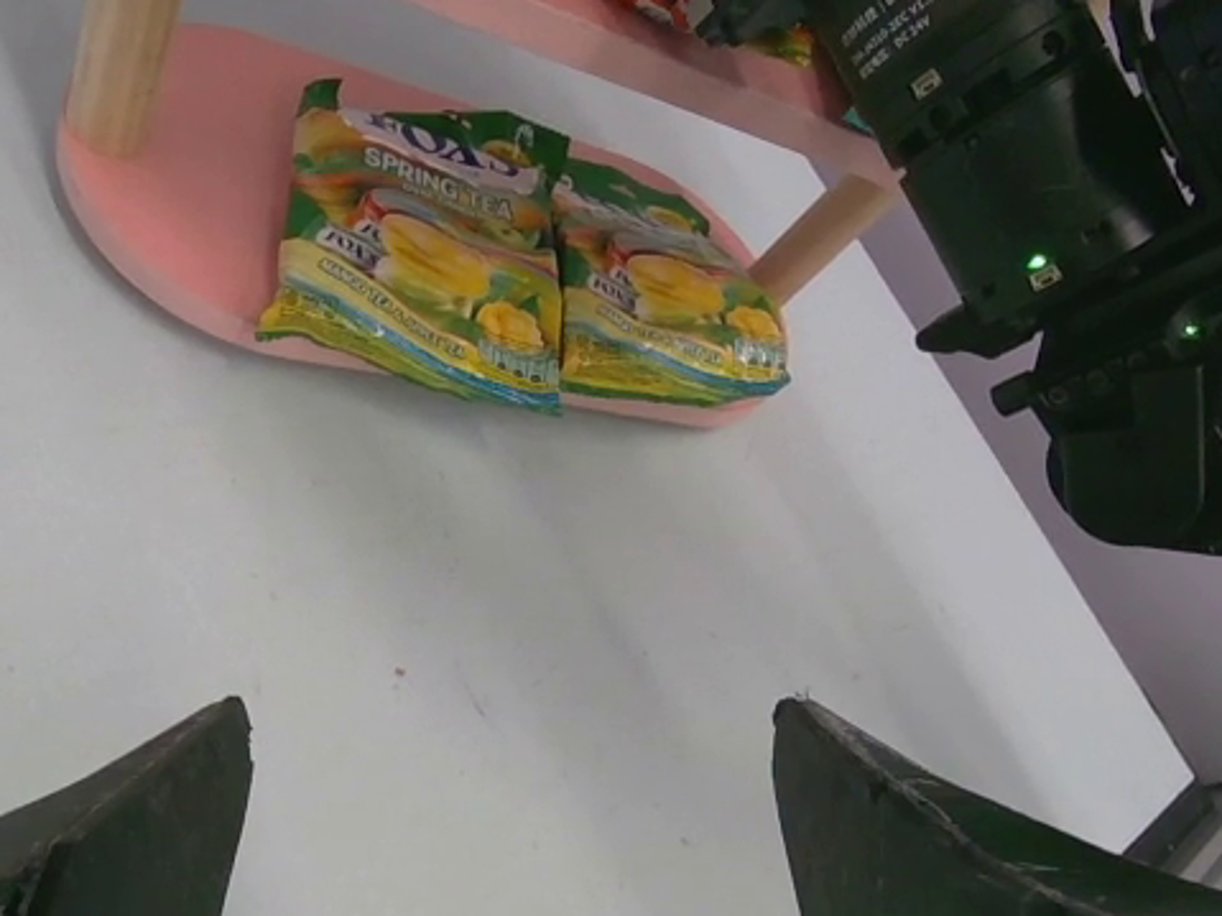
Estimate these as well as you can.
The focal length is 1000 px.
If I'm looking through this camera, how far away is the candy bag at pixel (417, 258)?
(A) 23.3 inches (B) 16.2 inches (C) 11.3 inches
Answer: (B) 16.2 inches
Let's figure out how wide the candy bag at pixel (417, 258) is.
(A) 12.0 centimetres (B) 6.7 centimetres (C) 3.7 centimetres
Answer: (A) 12.0 centimetres
